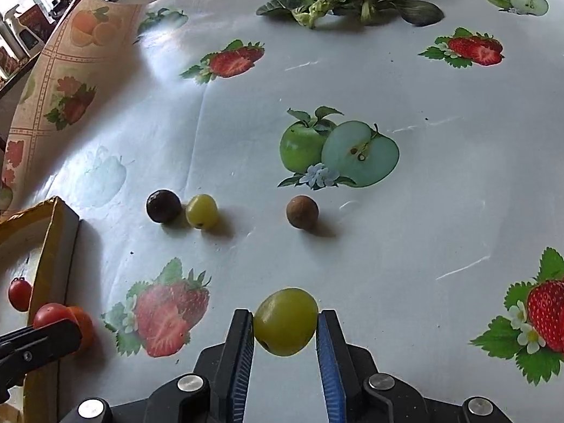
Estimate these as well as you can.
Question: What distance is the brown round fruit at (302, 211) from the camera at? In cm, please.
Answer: 21.0 centimetres.

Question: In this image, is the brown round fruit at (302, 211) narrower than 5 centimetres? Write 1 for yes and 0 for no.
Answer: 1

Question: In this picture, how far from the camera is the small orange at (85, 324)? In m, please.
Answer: 0.209 metres.

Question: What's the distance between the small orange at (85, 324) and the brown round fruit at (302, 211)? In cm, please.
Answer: 17.7 centimetres.

